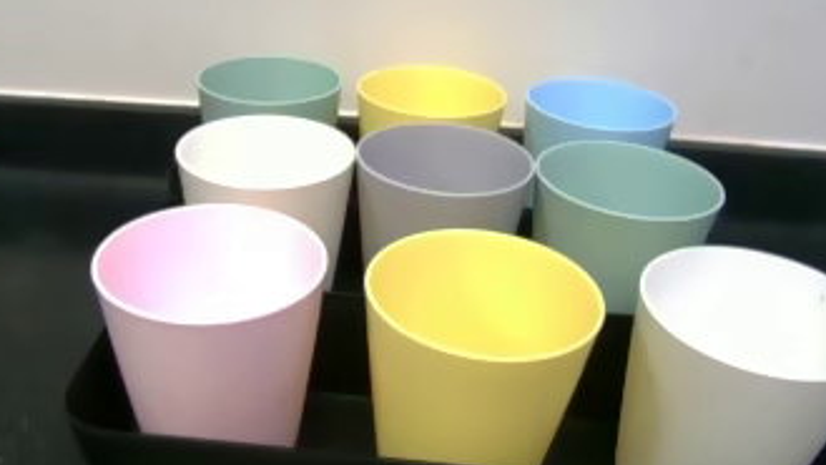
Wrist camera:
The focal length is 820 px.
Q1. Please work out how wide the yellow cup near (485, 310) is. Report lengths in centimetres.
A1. about 6.7 cm

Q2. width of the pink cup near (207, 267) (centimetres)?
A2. about 6.6 cm

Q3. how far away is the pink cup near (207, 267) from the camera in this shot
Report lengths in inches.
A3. about 11.9 in

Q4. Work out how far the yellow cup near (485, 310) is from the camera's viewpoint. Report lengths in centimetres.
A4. about 30.3 cm

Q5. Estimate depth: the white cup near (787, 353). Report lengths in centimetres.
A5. about 28.1 cm

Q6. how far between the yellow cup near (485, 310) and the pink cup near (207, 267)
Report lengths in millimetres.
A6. about 104 mm

